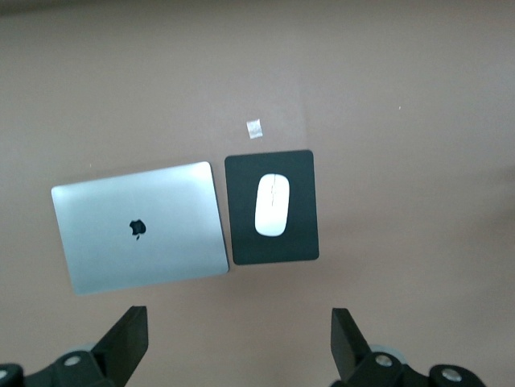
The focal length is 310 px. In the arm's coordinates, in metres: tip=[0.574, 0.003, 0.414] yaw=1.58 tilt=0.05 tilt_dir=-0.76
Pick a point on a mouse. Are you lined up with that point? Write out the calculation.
Mouse: at (273, 204)
Going straight down, the gripper lands at: (261, 203)
Offset right in the picture ≈ 0.021 m
Offset up in the picture ≈ -0.002 m
Picture right, in the arm's axes = (cos(yaw), sin(yaw)) = (cos(1.58), sin(1.58)) = (-0.009, 1.000)
Picture up, in the arm's axes = (-sin(yaw), cos(yaw)) = (-1.000, -0.009)
Move = offset right · picture right + offset up · picture up = 0.021 · (-0.009, 1.000) + (-0.002) · (-1.000, -0.009) = (0.002, 0.021) m
New position = tip + move = (0.574, 0.003) + (0.002, 0.021) = (0.576, 0.024) m
Length of the move = √(0.002² + 0.021²) = 0.021 m
Lined up (within 0.02 m)? 0.021 ≥ 0.02, so no
